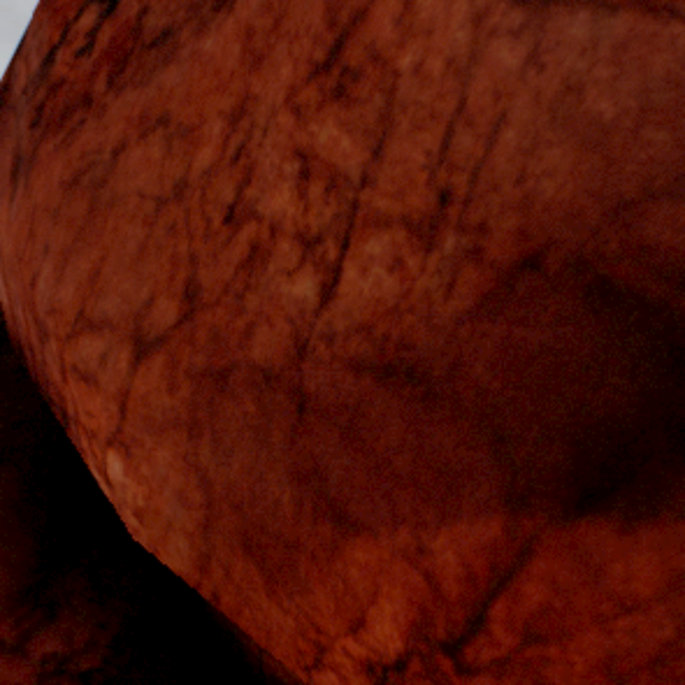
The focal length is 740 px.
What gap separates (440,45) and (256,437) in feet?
8.85

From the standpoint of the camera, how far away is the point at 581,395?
3794 millimetres

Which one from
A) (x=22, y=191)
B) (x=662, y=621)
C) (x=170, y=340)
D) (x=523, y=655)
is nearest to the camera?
(x=662, y=621)

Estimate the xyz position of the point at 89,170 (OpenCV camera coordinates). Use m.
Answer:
(-2.12, -1.41, 6.17)

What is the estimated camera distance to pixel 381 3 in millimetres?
4733

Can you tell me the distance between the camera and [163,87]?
583cm

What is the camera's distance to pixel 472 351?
13.6 ft

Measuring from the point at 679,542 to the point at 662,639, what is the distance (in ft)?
1.81

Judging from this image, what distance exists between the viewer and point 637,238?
3.64 meters

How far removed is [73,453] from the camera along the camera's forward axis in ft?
26.2

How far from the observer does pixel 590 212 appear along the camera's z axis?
3.77 meters

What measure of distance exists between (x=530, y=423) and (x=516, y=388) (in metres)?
0.20

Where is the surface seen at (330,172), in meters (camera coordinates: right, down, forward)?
(-0.09, -1.08, 4.87)

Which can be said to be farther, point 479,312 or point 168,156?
point 168,156

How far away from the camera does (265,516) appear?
5.04 metres

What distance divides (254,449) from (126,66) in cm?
336

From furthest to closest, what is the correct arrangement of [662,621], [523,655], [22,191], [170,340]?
[22,191] > [170,340] > [523,655] > [662,621]

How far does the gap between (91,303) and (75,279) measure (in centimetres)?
27

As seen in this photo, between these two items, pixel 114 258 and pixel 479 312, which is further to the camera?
pixel 114 258

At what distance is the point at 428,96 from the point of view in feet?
14.4

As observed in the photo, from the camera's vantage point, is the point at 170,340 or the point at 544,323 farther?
the point at 170,340

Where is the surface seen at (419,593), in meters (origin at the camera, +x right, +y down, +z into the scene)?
(0.45, 1.50, 4.35)

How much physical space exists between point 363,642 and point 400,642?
0.33 m
